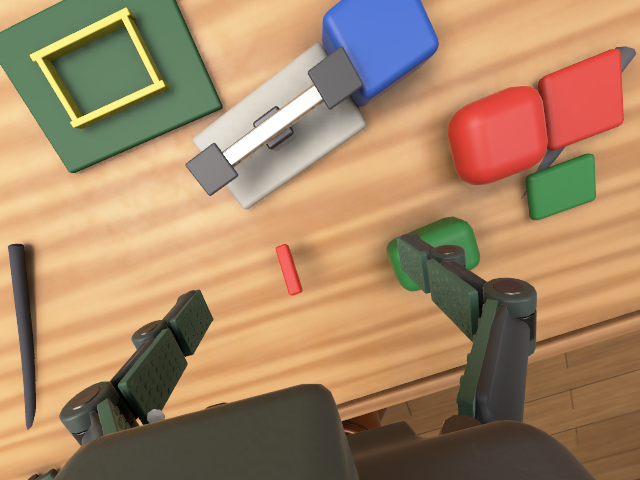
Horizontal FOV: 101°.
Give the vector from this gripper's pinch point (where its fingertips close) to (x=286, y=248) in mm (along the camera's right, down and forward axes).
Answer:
(-25, -18, 110)

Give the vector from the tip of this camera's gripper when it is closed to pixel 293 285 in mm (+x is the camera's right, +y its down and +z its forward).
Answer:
(-16, 20, 100)

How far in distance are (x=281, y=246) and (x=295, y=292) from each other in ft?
0.167

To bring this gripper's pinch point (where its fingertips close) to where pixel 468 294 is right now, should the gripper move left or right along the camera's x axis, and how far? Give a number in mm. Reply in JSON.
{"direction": "right", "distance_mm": 68}

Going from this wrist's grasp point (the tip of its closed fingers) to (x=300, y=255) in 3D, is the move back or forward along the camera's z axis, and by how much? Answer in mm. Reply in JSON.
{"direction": "forward", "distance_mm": 145}

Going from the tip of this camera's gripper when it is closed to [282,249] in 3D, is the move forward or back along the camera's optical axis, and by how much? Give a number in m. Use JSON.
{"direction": "forward", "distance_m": 0.110}

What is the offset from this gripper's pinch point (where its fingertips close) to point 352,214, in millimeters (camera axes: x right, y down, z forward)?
(48, -56, 132)

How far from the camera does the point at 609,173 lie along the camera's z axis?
293mm

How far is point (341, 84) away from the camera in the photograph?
0.701ft

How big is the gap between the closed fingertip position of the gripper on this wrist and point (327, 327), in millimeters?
195

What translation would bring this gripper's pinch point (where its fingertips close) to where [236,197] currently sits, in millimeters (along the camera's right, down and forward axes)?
(-79, -73, 115)

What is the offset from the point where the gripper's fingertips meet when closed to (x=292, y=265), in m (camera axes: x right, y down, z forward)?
(-0.018, 0.000, 0.106)

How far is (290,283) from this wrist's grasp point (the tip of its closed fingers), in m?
0.105

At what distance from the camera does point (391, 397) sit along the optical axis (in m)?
0.365

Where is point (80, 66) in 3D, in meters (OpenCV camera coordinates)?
(-0.228, -0.165, 0.250)

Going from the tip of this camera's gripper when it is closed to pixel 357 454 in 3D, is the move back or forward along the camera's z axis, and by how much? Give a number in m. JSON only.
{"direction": "back", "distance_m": 0.125}

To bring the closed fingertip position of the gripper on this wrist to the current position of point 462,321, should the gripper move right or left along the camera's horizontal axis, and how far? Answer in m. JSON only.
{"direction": "right", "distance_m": 0.071}

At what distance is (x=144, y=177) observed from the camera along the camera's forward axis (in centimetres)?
28.7

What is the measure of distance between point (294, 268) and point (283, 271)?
0.012 metres

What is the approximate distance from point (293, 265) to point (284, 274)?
0.043 ft
